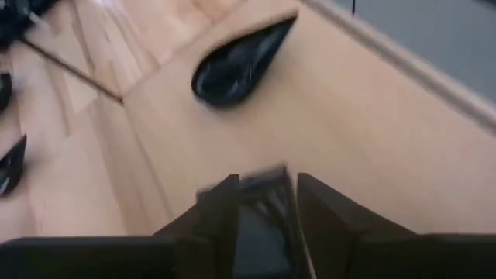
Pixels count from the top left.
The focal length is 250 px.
For the fingers to line up with the teardrop plate at [241, 63], the hand should shift 1.5 cm to the left.
Relative to where the gripper currently aims, the square plate at [262, 221] lies 0.1 cm to the left and 4.3 cm down.
The axial distance from the jaws to the teardrop plate at [241, 63] is 11.5 cm.
